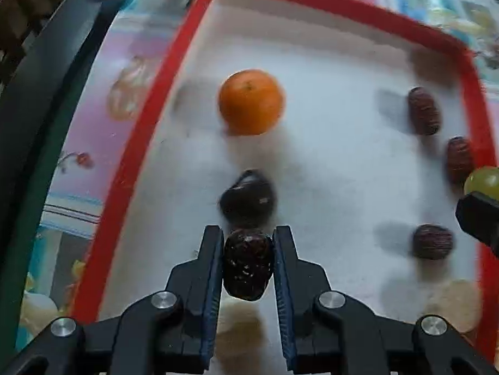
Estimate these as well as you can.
As seen in the frame, should the green grape be carried up or down to reach the dark red date?

Down

Moving the dark plum toward the dark red date: up or down, as seen in the picture?

Down

hey, quick one: which side does the green grape need to scoot toward to be centred horizontally in the picture?

Left

When the dark plum is moved to the green grape, does it go right or left in the photo?

Right

Going by the photo, to move the green grape to where the dark red date is, would you go right or left?

Left

With the gripper fingers opening to 7 cm, is the dark plum too wide to fit between them? (yes/no)

No

